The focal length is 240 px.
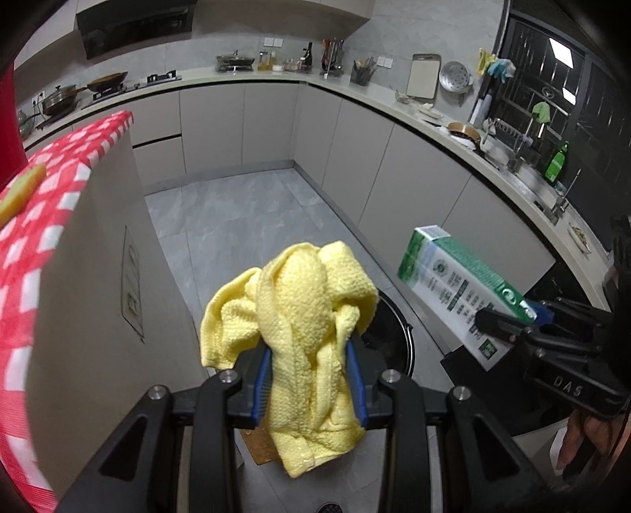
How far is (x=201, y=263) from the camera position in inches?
46.61

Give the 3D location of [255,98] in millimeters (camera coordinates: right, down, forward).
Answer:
(-354, -1160, 1316)

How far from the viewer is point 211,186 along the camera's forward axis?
162.6 centimetres

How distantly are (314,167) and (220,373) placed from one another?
1.725 m

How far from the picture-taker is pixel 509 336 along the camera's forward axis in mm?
114

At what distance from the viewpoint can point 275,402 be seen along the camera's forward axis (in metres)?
0.096

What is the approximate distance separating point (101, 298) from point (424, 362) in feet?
4.014

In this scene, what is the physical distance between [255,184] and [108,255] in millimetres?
1610

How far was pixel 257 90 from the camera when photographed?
1270mm

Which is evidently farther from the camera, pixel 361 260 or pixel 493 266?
pixel 361 260

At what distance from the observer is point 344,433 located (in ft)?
0.329

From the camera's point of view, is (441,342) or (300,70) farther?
(300,70)

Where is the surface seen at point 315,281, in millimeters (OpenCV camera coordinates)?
(4, 5, 104)

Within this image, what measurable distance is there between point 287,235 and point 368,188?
1.770 ft

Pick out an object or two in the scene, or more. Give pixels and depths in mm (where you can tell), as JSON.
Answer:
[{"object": "crumpled yellow knitted cloth", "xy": [300, 316], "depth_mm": 99}, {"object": "red-and-white checked cover", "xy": [43, 221]}]

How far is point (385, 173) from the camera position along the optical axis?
106.8 cm

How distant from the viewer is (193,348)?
73.1cm

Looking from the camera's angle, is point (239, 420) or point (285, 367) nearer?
point (239, 420)
